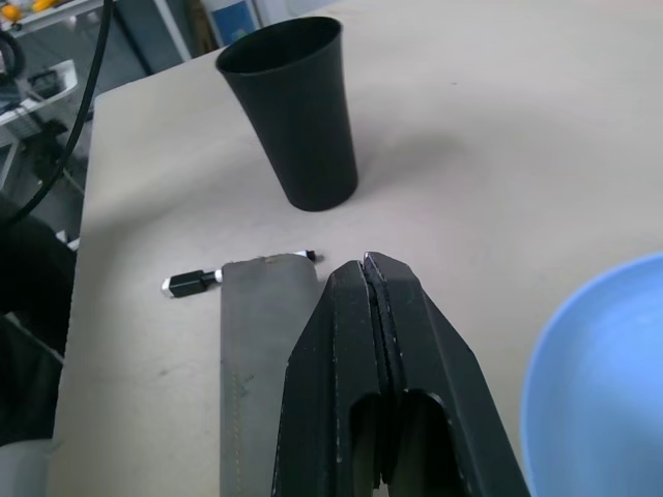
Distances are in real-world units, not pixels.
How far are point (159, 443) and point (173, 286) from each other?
10.1 centimetres

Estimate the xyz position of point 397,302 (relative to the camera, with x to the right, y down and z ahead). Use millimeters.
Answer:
(12, 9, 72)

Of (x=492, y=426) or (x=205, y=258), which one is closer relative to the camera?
(x=492, y=426)

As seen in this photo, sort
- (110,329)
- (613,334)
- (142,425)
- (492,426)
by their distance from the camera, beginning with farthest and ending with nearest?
(110,329), (142,425), (613,334), (492,426)

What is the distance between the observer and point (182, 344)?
26.1 centimetres

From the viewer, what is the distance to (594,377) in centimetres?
17.5

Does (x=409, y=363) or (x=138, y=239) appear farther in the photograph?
(x=138, y=239)

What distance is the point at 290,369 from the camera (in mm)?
65

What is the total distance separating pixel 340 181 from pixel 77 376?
21.9 cm

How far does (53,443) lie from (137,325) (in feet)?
0.264

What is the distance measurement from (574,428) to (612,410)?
19mm

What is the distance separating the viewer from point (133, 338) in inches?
10.79

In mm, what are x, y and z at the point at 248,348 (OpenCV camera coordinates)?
(-39, 49, 203)

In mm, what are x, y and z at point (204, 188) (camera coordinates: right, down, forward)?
(-111, -54, 373)

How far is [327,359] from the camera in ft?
0.213

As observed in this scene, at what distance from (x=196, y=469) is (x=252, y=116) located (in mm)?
209

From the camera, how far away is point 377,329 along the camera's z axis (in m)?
0.070

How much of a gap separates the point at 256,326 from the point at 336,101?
0.151 metres

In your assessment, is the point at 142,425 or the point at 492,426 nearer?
the point at 492,426

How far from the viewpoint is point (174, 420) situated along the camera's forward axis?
226 millimetres

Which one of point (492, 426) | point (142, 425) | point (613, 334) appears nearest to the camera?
point (492, 426)

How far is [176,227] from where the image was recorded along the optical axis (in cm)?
34.4

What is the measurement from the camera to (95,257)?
0.340 m
